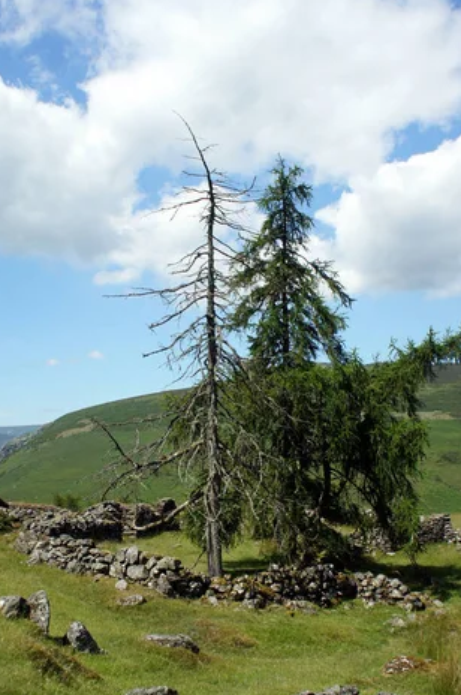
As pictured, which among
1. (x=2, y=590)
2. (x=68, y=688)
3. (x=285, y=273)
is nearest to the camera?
(x=68, y=688)

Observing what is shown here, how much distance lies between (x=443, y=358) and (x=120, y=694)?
19245 millimetres

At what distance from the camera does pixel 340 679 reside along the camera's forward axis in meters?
11.8

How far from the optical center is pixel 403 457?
76.5ft

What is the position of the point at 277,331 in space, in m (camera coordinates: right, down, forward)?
(2.05, -0.66, 25.38)

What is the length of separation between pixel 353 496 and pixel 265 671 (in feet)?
47.9

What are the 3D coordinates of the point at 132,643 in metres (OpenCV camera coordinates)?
(-2.20, 6.65, 12.91)

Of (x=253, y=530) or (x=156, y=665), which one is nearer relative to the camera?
(x=156, y=665)

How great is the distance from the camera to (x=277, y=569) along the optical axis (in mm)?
20660

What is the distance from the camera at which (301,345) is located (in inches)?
989

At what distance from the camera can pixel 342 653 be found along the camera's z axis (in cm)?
1451

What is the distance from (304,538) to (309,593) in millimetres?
2392

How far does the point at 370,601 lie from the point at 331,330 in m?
11.5

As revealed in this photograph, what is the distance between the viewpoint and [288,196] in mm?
26410

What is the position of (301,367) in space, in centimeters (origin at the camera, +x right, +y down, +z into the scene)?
(299, 87, 2454)

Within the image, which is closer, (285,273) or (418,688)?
(418,688)

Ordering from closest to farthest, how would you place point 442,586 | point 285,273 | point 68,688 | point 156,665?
point 68,688, point 156,665, point 442,586, point 285,273

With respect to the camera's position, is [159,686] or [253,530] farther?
[253,530]

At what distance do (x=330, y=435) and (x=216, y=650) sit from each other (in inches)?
436

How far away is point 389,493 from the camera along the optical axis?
934 inches

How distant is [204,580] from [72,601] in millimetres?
4538

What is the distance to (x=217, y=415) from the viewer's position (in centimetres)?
2081

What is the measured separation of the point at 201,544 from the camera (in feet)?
76.8
